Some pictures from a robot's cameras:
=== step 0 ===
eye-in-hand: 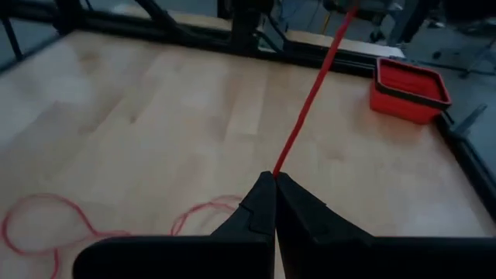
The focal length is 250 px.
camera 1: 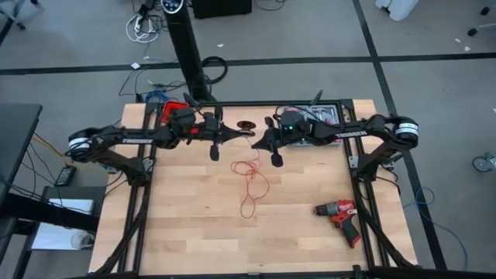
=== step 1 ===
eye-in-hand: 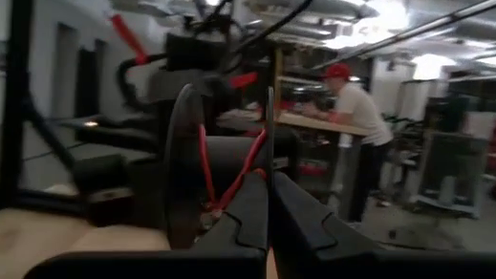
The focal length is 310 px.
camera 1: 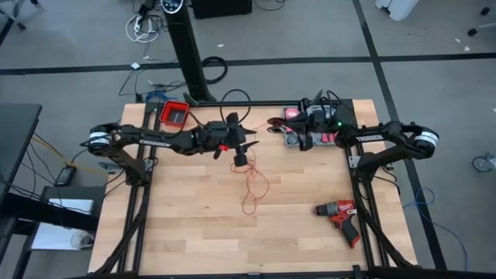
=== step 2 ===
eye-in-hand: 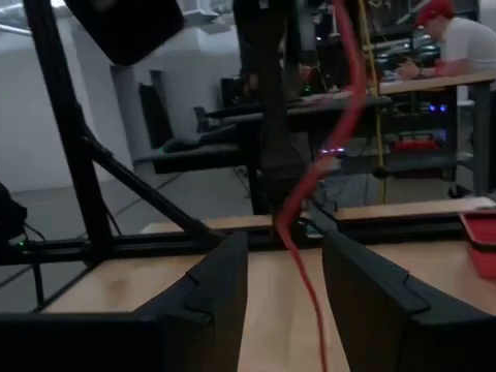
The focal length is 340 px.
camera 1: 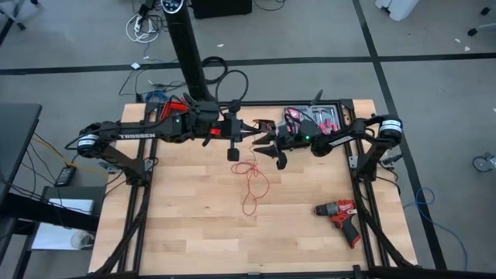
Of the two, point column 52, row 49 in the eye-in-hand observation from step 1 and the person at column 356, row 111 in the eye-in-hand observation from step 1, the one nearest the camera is the person at column 356, row 111 in the eye-in-hand observation from step 1.
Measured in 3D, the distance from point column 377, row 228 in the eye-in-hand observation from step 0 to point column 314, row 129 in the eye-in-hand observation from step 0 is 16 centimeters.
